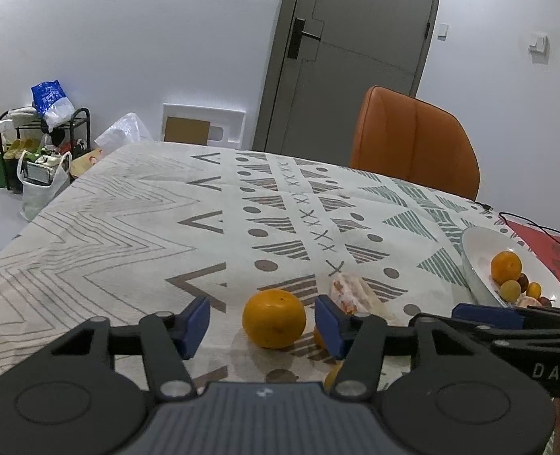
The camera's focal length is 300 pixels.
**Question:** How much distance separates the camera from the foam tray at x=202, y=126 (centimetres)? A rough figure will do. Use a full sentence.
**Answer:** Measured from the camera, the foam tray at x=202, y=126 is 153 cm away.

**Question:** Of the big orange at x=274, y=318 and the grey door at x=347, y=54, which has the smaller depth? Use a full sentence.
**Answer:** From the camera's viewpoint, the closer of the big orange at x=274, y=318 and the grey door at x=347, y=54 is the big orange.

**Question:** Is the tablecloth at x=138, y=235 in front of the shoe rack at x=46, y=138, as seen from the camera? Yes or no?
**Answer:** Yes

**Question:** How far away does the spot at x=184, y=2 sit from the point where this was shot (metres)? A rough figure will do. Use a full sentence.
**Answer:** The spot at x=184, y=2 lies at roughly 1.19 m from the camera.

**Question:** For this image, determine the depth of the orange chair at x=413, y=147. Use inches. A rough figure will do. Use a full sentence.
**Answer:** The camera is separated from the orange chair at x=413, y=147 by 31 in.

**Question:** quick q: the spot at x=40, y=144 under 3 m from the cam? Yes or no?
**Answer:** Yes

